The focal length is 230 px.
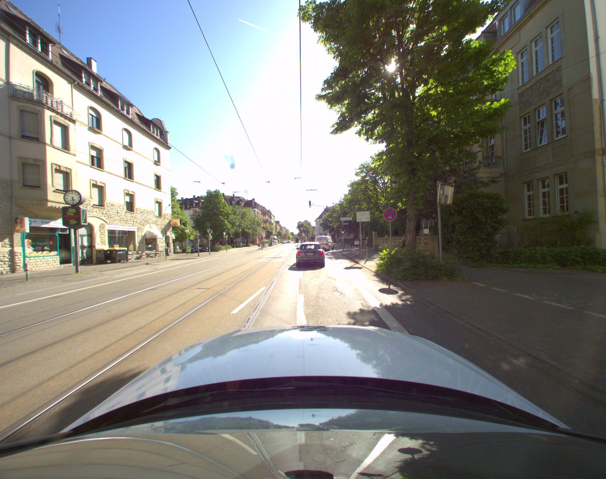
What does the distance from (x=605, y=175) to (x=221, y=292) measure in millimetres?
17366

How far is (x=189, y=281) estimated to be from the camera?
29.2ft

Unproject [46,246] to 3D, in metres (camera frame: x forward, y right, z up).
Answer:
(17.65, -20.31, -0.64)

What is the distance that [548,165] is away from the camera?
12.5m

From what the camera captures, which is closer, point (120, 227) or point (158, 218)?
point (120, 227)

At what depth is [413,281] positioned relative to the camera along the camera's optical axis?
755cm

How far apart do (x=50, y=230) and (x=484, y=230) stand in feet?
96.2

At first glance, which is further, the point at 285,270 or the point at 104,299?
the point at 285,270

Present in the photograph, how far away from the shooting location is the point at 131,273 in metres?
14.5

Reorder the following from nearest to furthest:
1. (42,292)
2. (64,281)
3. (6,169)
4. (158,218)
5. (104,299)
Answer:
(104,299) < (42,292) < (64,281) < (6,169) < (158,218)

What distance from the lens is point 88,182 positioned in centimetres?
1972

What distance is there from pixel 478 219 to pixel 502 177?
8.27 m

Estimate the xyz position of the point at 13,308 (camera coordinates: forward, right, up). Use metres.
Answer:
(6.11, -7.92, -1.87)

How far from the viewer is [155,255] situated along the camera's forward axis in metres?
28.4

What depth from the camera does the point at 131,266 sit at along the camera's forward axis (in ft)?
59.3

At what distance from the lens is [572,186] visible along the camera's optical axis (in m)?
11.4

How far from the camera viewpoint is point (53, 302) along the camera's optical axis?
658cm

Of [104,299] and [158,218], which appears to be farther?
[158,218]

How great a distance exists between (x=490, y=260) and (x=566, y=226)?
5.60 meters

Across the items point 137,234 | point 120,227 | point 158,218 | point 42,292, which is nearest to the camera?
point 42,292

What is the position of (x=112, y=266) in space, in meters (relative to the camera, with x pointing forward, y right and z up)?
(17.42, -14.99, -2.13)

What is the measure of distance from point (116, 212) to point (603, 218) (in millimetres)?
34883

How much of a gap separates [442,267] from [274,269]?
291 inches
